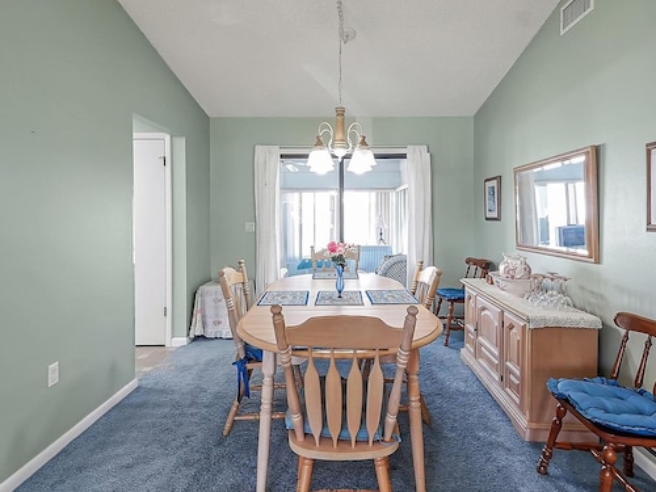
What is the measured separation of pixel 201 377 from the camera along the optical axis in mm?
3383

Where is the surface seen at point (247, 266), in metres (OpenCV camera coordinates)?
(-0.97, 0.25, 5.00)

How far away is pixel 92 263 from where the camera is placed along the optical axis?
2691mm

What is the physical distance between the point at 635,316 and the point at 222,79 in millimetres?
3927

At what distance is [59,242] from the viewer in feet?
7.83

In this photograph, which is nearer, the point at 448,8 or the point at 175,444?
the point at 175,444

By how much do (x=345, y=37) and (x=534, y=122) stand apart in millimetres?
1698

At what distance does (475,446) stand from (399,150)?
11.5ft

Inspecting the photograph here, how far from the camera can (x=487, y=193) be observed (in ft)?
14.2

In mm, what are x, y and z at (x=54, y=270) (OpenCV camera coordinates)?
(-1500, 136, 2348)

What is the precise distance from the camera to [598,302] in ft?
7.72

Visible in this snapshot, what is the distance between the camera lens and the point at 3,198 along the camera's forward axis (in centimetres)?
198

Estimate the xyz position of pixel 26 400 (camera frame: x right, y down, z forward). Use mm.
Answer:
(-1502, 775, 2153)

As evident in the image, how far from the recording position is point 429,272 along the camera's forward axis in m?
2.63

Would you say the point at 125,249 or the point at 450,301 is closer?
the point at 125,249

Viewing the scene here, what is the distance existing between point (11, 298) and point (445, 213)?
4162 millimetres

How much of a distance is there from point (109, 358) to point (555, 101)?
12.0 ft

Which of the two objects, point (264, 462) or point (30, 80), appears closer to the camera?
point (264, 462)

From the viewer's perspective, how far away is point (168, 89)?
3.81 m

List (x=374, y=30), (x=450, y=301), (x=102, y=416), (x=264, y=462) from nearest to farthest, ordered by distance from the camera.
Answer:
(x=264, y=462) → (x=102, y=416) → (x=374, y=30) → (x=450, y=301)

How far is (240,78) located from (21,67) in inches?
88.1

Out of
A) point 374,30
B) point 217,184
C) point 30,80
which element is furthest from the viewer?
point 217,184

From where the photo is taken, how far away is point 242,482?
201 centimetres
